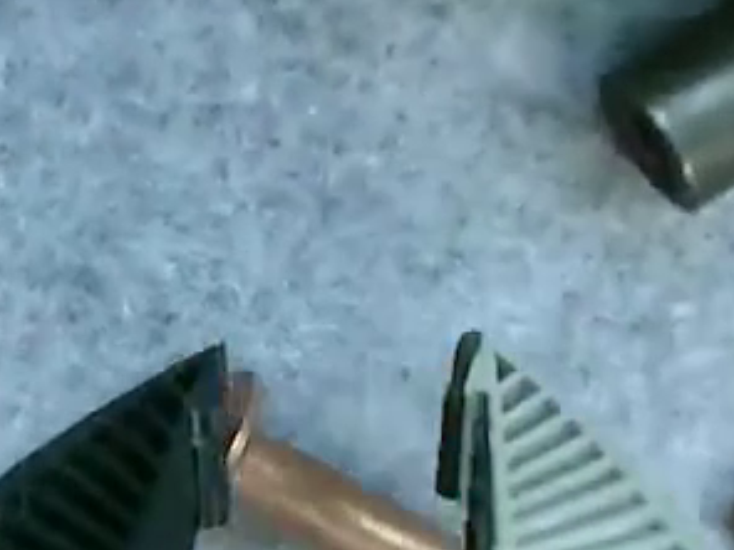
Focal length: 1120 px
Which is farther away in this picture, the surface at [417, 531] or the surface at [348, 63]?
Answer: That would be the surface at [417, 531].
Estimate the distance between the camera and the surface at [581, 276]. In inches, please.
Answer: The camera is 5 inches from the surface at [581, 276].
The surface at [318, 8] is how far from the camera in inches?
Answer: Somewhere near 4 inches.
Camera distance of the surface at [715, 152] in inches?
Answer: The surface at [715, 152] sits about 5 inches away.
